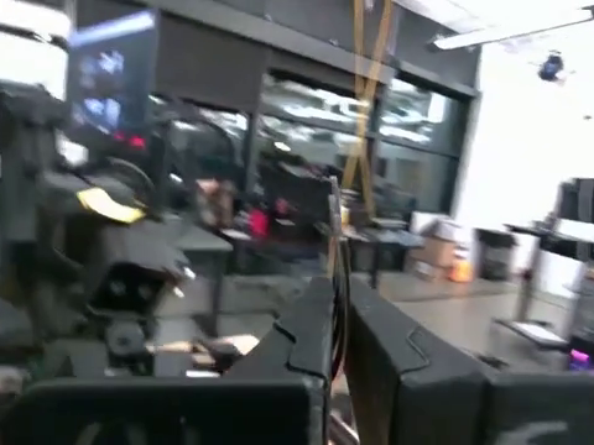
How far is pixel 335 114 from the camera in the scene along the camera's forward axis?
416.0 cm

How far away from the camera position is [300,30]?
145.26 inches

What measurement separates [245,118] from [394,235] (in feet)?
5.641

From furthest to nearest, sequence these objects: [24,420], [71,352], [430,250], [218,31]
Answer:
1. [430,250]
2. [218,31]
3. [71,352]
4. [24,420]

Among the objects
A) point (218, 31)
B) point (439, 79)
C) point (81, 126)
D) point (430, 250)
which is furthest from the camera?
point (430, 250)

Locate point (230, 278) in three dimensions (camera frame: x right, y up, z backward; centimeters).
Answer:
(-61.5, -52.4, -376.2)

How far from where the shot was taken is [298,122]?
3959 millimetres

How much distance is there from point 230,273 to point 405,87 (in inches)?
112.63

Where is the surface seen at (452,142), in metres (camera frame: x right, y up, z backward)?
(2.004, 1.029, -5.158)

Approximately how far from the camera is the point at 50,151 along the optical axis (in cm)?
41.2

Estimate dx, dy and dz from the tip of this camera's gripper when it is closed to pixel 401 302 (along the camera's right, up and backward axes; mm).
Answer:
(1049, -790, -3960)

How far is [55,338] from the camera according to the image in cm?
24.0

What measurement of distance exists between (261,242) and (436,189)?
11.740 feet

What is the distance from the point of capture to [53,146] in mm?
417

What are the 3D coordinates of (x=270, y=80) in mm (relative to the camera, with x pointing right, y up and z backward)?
(-244, 1306, -3705)

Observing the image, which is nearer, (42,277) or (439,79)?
(42,277)

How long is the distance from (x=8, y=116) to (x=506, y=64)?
5.333 meters

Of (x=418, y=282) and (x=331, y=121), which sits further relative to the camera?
(x=418, y=282)

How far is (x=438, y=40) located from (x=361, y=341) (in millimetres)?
4857

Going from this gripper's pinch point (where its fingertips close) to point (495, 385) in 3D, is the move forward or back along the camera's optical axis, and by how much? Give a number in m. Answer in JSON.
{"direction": "back", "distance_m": 0.072}

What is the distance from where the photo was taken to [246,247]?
2.288m

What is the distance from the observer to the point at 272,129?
383.5cm

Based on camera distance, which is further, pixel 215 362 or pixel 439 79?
pixel 439 79

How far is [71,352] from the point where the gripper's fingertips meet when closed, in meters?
0.188

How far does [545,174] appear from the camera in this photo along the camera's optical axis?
4355 mm

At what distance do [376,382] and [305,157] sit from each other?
160.02 inches

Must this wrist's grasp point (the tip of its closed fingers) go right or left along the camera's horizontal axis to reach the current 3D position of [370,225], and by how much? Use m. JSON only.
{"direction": "right", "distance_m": 0.541}
